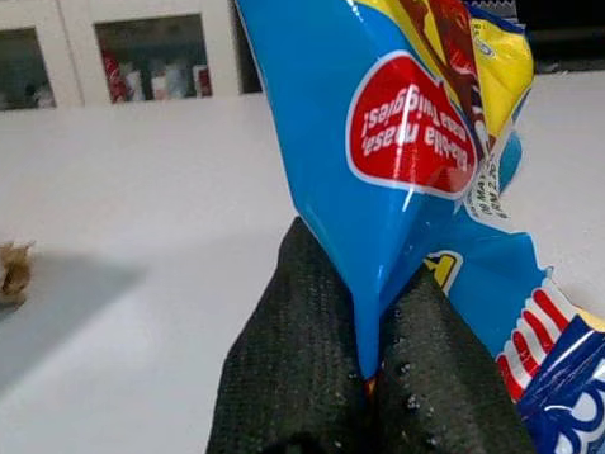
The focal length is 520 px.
From where the camera sits, does the spot at (123,297) lie nearer than the spot at (359,327)? -> no
How far from the camera would you say the spot at (438,289) is? -> 7.6 centimetres
The spot at (576,245) closer than the spot at (308,28)? -> no
closest to cam between the spot at (48,420) and the spot at (400,131)? -> the spot at (400,131)
Give the 3D distance separating the spot at (48,420) and the spot at (123,297). -> 8.4 centimetres
How much distance lies between the spot at (359,327) and the spot at (438,289), point to point? -> 1.4 centimetres
In the actual world, the spot at (400,131) is how far from the spot at (308,28)? -> 2.4 centimetres
